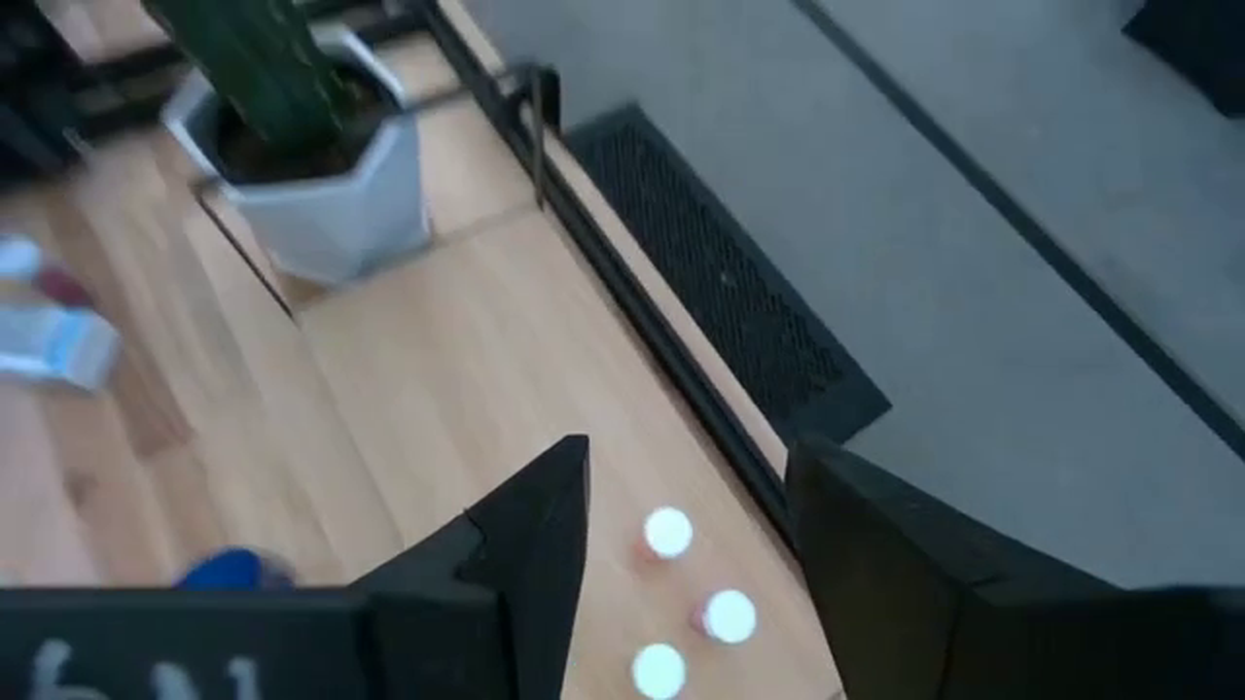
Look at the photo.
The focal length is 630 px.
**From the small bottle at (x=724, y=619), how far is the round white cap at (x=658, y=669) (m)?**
0.043 m.

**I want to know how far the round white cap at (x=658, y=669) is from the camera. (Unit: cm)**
32.1 cm.

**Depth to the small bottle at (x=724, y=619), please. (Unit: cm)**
33.1 cm.

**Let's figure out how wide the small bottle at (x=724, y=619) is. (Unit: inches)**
1.1 in.

